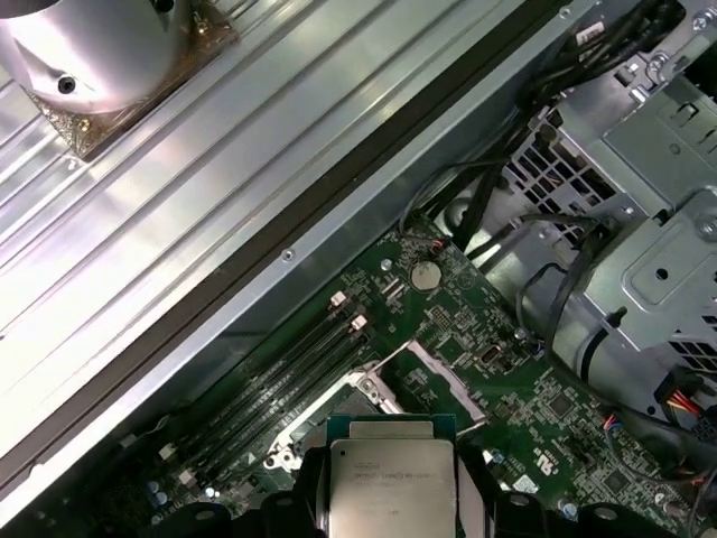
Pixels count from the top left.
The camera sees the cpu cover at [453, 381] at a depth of 24.0 cm.
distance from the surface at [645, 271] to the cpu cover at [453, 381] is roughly 11.1 cm
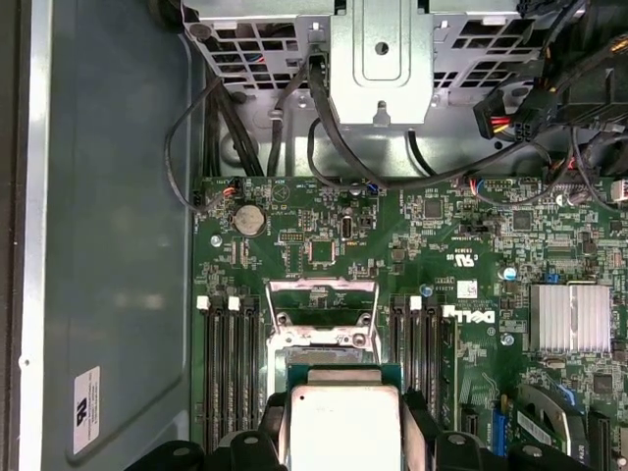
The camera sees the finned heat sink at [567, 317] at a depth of 24.3 cm.
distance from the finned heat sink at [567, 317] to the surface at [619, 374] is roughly 5.5 cm
